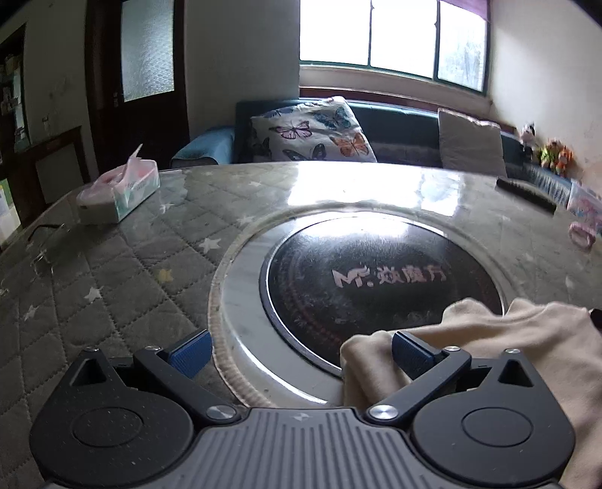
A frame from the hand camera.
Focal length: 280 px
How far away from the viewer does pixel (454, 294) sit (centimetres)? 23.4 centimeters
Which is further into the scene, the cream garment located at (519, 338) or the round black cooktop located at (379, 278)? The round black cooktop
quick check: pixel (380, 279) or pixel (369, 152) closer to cam? Pixel (380, 279)
